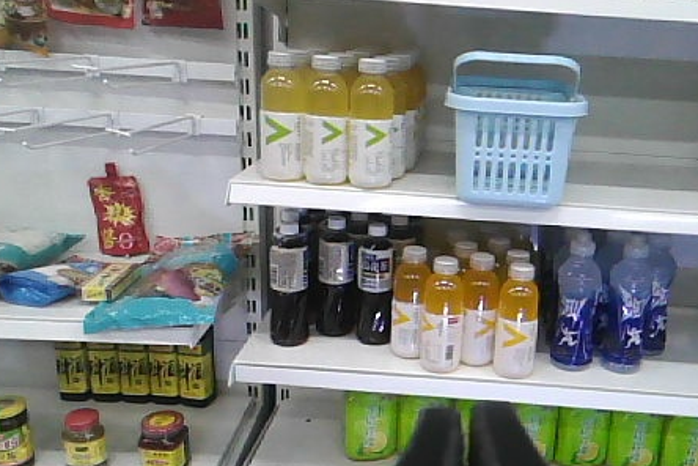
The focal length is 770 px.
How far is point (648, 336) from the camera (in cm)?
134.9
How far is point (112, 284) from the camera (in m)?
1.29
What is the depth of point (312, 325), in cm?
136.5
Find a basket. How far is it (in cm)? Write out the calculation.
Pixel: (514, 131)
Edge pixels: (455, 126), (574, 133)
Size in the image = √((574 − 455)² + (133 − 126)²) = 119 px
Actual size ≈ 16.5 cm
Distance from the camera = focal length × actual size / size in the image = 770 × 16.5 / 119 = 106.8 cm
